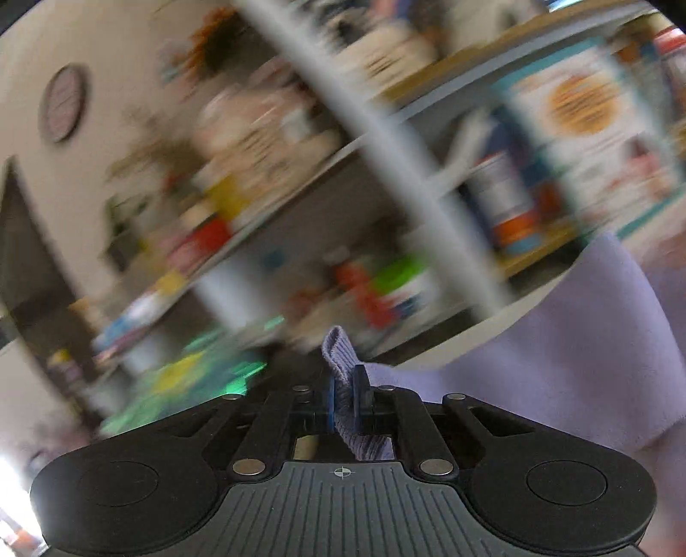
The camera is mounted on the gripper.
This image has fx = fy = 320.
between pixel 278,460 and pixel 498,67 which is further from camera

Pixel 498,67

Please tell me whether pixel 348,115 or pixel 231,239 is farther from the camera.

Pixel 231,239

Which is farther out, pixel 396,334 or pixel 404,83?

Pixel 396,334

